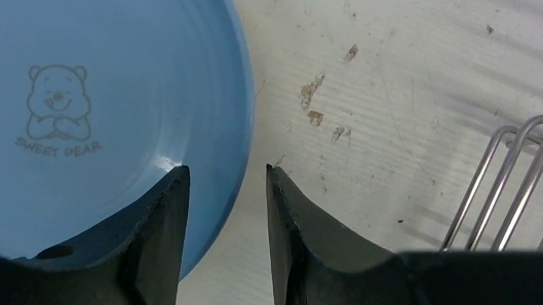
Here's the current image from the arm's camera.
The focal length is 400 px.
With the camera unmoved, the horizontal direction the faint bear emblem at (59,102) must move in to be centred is right.
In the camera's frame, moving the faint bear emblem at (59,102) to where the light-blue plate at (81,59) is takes 1.2cm right, 2.2cm up and 0.1cm back.
